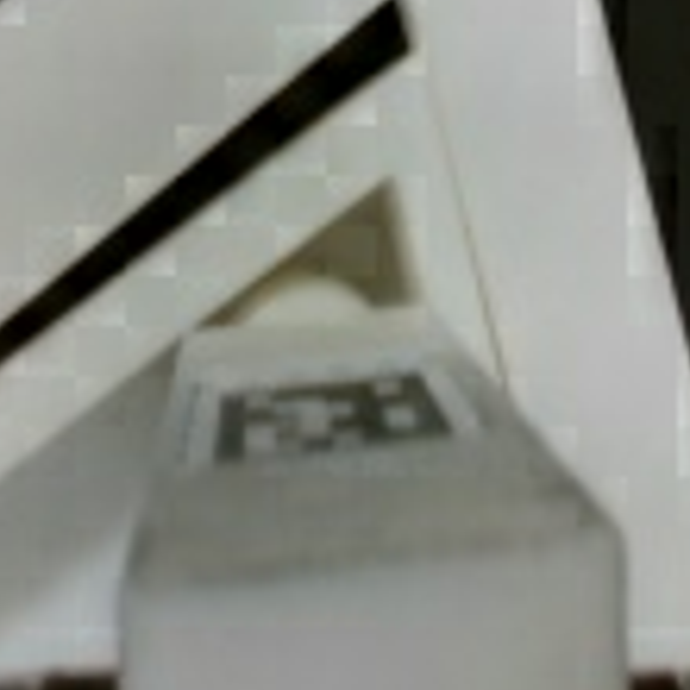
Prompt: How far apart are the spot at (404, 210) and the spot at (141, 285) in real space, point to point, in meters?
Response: It's about 0.034 meters.

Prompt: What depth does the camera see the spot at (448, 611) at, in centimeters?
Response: It's about 6.3 centimeters away.

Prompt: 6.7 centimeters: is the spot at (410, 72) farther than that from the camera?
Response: yes

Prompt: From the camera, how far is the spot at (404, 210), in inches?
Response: I'd say 4.9 inches.

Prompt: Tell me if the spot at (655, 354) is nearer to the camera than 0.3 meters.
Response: yes

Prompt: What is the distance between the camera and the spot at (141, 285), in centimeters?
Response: 12.4 centimeters.

